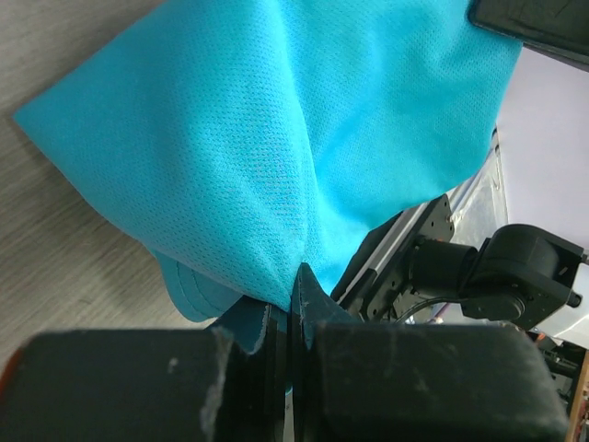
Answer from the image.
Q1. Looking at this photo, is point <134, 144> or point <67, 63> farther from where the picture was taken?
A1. Between point <134, 144> and point <67, 63>, the more distant from the lens is point <67, 63>.

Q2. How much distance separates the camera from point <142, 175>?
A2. Point <142, 175> appears at a camera distance of 11.3cm.

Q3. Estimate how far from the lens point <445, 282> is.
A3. Looking through the camera, point <445, 282> is about 36.4cm away.

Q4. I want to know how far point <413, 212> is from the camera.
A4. The distance from the camera to point <413, 212> is 41.9cm.

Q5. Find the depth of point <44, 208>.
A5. Seen from the camera, point <44, 208> lies at a depth of 16.6cm.

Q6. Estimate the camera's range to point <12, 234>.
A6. Point <12, 234> is at a depth of 15.9cm.

